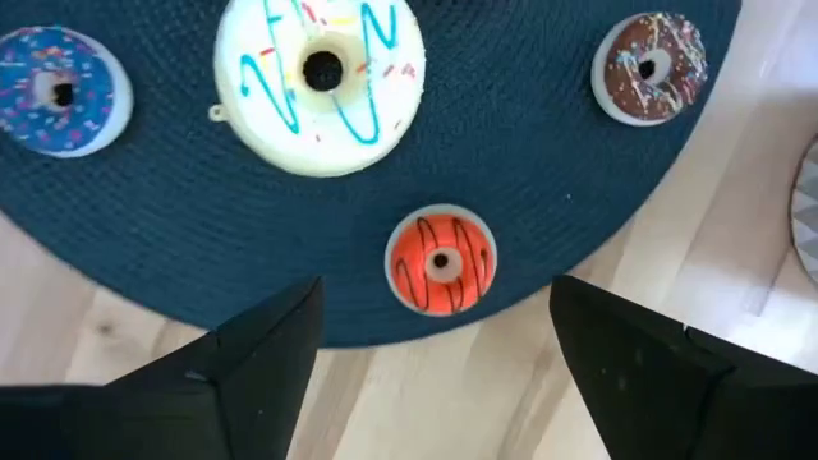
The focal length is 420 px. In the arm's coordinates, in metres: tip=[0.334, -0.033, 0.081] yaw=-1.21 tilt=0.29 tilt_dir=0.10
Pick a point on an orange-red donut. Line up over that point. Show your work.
Orange-red donut: at (440, 261)
Spot straight below the gripper: (417, 257)
Gap right in the image ≈ 0.010 m
Gap up in the image ≈ -0.002 m
Image right, in the arm's axes = (cos(yaw), sin(yaw)) = (cos(-1.21), sin(-1.21)) = (0.353, -0.936)
Image up, in the arm's axes = (-sin(yaw), cos(yaw)) = (0.936, 0.353)
Move = gap right * image right + gap up * image up = 0.010 * (0.353, -0.936) + (-0.002) * (0.936, 0.353) = (0.002, -0.010) m
Goal = tip + move = (0.334, -0.033) + (0.002, -0.010) = (0.336, -0.043) m
Distance to move = sqrt(0.002^2 + (-0.010)^2) = 0.010 m
Lined up to begin with (within 0.02 m)? 0.010 < 0.02, so yes
